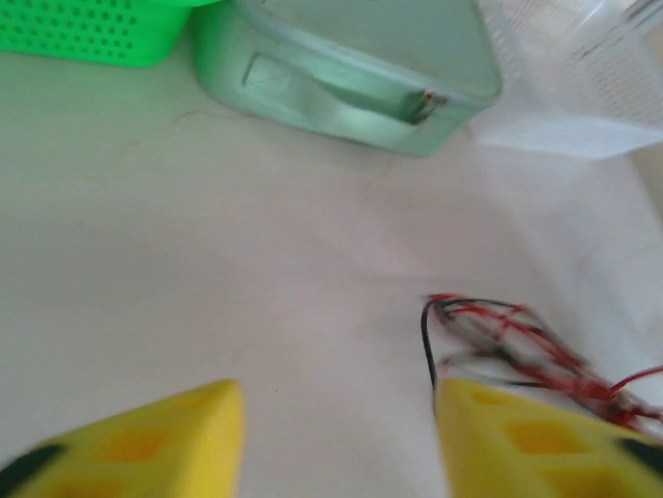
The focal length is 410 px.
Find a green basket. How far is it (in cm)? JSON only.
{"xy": [135, 33], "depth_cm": 25.2}
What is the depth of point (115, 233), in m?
0.246
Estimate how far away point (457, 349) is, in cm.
33.6
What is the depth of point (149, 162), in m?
0.274
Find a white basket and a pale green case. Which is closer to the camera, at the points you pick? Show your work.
White basket: at (583, 93), depth: about 61.6 cm
Pale green case: at (392, 75), depth: about 29.8 cm
Compare the depths: 29.8 < 61.6
Answer: pale green case
